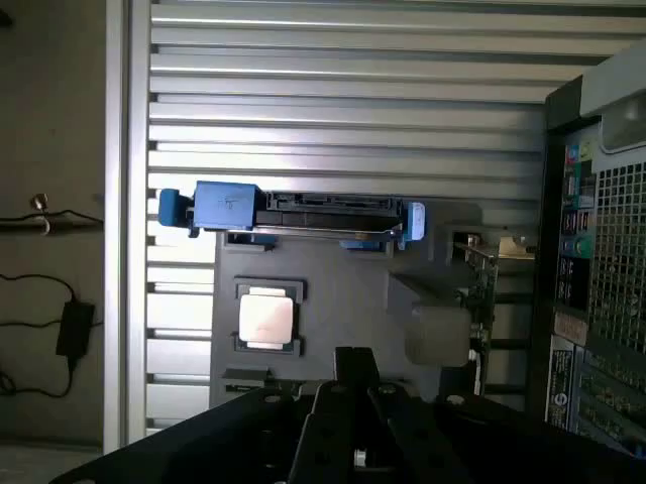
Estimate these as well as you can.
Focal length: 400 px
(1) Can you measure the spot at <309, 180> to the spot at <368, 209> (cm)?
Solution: 16.5 cm
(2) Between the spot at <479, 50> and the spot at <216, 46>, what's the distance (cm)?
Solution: 21.9 cm
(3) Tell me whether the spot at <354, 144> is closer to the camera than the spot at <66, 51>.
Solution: yes
